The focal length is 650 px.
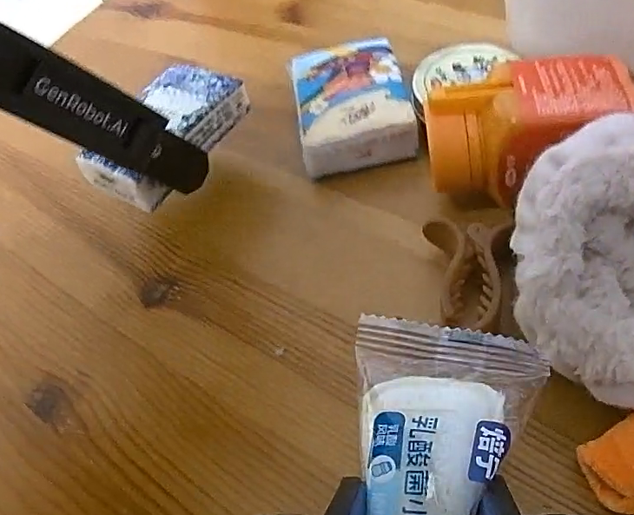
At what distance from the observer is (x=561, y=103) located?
0.677 ft

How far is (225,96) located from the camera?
26.0 centimetres

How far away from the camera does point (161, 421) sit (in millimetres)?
227

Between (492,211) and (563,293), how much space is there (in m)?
0.085

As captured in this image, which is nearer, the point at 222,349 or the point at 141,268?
the point at 222,349

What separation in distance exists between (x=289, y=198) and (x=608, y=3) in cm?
15.3

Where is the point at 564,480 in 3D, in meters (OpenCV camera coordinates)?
(0.075, 0.068, 0.181)

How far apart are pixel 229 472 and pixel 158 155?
0.355ft

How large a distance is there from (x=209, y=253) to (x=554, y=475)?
0.531 ft

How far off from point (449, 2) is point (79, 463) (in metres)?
0.303

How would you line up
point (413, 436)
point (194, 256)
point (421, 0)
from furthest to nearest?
point (421, 0) → point (194, 256) → point (413, 436)

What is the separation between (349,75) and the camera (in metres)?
0.286

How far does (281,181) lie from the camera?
286mm

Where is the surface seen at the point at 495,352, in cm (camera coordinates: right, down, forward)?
(4.1, 2.2, 14.5)

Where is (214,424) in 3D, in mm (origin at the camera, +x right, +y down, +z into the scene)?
(-37, 57, 221)

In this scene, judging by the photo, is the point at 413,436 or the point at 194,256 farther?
the point at 194,256

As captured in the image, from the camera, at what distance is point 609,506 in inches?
6.55

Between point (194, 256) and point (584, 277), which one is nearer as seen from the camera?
point (584, 277)

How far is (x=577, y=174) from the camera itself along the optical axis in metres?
0.166

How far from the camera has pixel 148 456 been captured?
0.722ft

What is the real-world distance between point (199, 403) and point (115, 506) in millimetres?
49

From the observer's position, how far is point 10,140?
1.212ft

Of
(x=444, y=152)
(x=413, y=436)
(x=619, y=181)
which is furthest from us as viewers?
(x=444, y=152)
